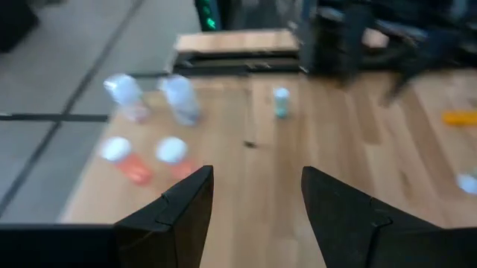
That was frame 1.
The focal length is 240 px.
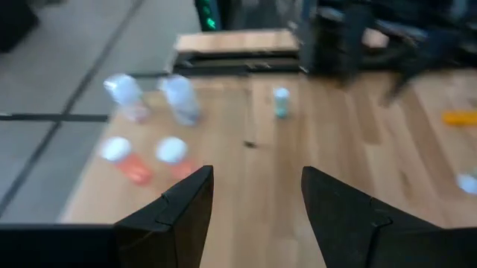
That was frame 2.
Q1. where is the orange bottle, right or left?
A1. left

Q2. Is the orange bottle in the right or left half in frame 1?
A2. left

